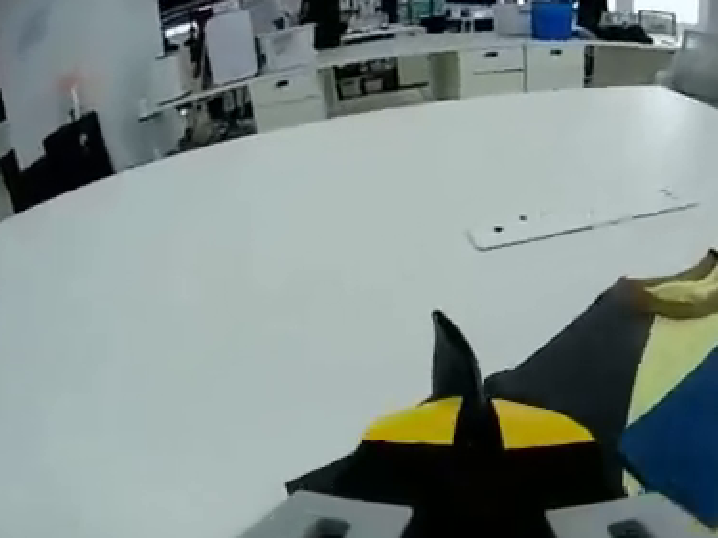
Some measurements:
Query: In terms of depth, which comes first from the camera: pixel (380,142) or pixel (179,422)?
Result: Pixel (179,422) is the nearer one.
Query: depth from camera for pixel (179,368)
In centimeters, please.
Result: The camera is 33.1 centimeters from pixel (179,368).
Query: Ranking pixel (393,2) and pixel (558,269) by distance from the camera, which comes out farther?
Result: Pixel (393,2) is the farther one.
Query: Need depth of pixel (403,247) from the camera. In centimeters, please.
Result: 40.6 centimeters, roughly.
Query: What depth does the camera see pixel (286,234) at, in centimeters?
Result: I'd estimate 47.8 centimeters.
